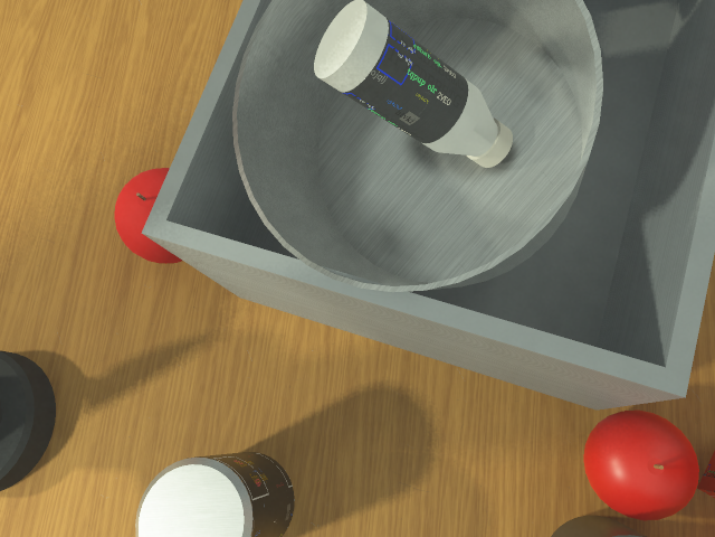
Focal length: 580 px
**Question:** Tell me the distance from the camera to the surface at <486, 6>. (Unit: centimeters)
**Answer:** Approx. 38.1 cm

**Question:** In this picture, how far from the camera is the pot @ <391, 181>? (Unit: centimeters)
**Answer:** Approx. 42.1 cm

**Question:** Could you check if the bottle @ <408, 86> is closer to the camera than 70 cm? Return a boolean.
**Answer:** True

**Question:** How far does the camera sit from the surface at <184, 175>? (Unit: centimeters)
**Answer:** Approx. 34.6 cm

